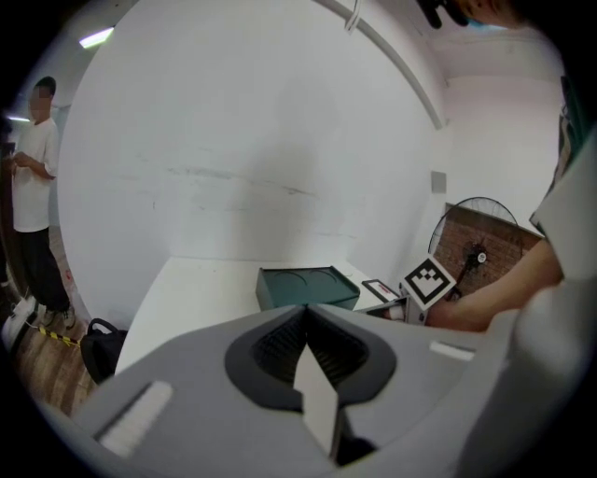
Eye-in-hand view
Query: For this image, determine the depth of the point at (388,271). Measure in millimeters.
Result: Approximately 1063 mm.
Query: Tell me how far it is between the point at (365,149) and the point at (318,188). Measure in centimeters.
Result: My estimate is 32.4 cm.
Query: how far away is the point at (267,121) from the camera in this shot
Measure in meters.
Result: Its depth is about 0.373 m.
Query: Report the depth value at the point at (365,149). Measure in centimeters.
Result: Somewhere near 56.6 cm.
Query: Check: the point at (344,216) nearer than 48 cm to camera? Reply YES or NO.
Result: NO
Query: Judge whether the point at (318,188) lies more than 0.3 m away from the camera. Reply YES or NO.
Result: YES
